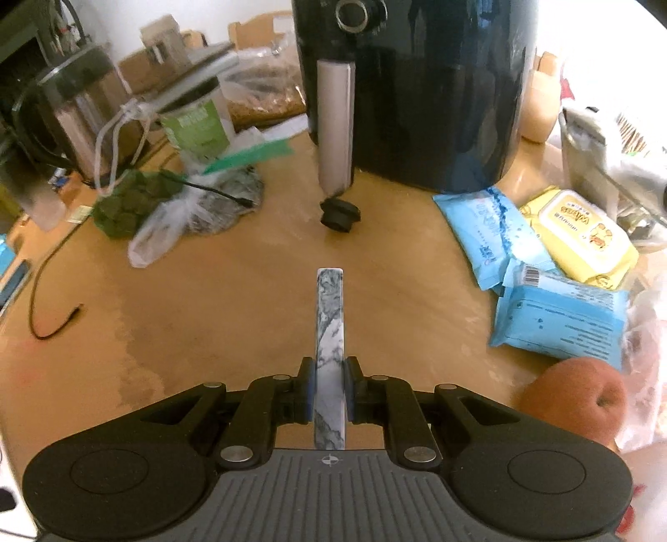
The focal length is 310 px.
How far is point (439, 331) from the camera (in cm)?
23.4
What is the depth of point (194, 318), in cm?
26.4
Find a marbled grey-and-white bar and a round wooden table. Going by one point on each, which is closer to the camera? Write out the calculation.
Marbled grey-and-white bar: at (330, 333), depth ≈ 13.8 cm
Round wooden table: at (229, 299), depth ≈ 27.1 cm
Comparison: 13.8 < 27.1
Answer: marbled grey-and-white bar
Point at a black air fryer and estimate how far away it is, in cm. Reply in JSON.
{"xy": [417, 84], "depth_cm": 21.8}
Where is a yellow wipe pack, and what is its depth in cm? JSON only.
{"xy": [584, 237], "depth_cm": 21.8}
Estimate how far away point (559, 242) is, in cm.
23.1
